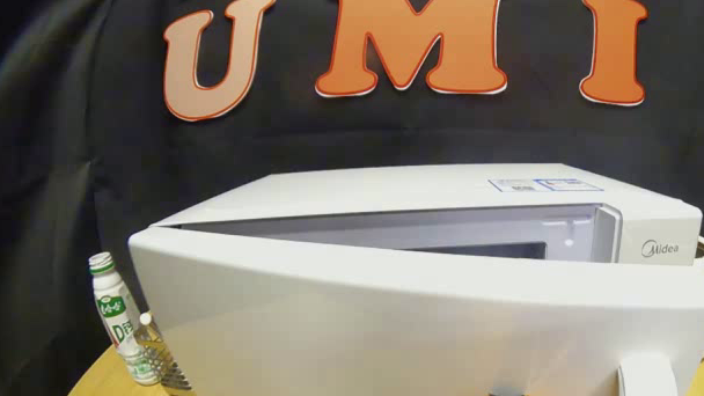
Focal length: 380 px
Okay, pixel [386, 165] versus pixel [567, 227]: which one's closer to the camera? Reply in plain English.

pixel [567, 227]

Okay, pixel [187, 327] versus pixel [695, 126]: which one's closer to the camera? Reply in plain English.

pixel [187, 327]

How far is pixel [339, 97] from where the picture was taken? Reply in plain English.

About 26.5 inches from the camera.

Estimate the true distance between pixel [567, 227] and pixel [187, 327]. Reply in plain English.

I get 10.0 inches.

